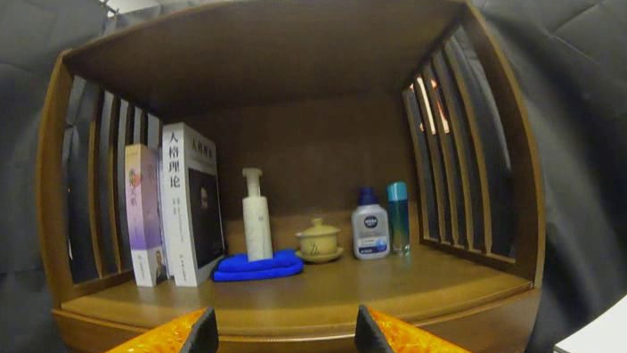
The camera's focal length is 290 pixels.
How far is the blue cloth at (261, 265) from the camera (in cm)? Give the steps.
Physical size ≈ 13.0 cm
Endpoints: (215, 270), (301, 261)
Apparent size = √((301 - 215)² + (270 - 261)²) = 86 px
Distance from the camera = focal length × physical size / apparent size = 290 × 13.0 / 86 = 43.8 cm
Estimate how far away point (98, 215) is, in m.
0.363
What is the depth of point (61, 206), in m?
0.282
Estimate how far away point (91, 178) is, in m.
0.360
